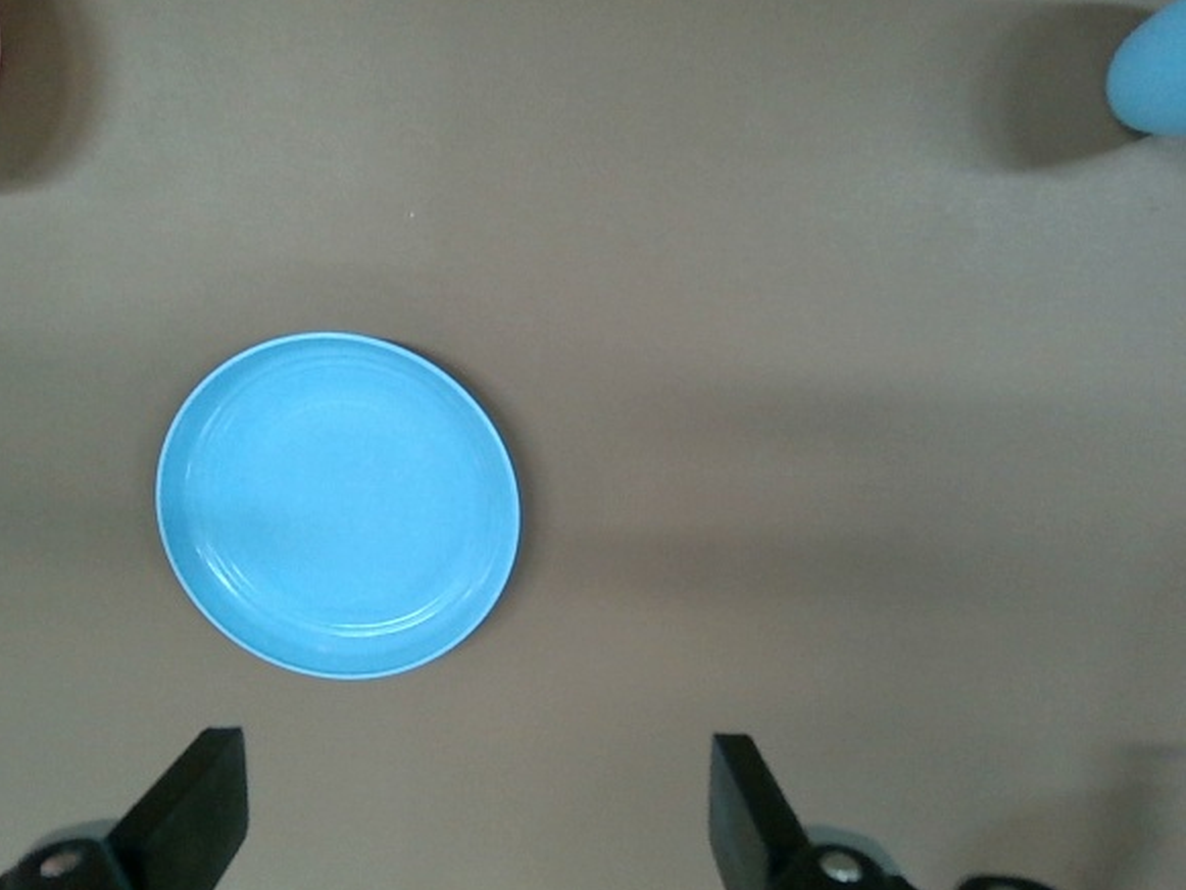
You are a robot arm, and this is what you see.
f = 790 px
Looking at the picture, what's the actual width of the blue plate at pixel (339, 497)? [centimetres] 20.1 cm.
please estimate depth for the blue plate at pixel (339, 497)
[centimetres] 45.1 cm.
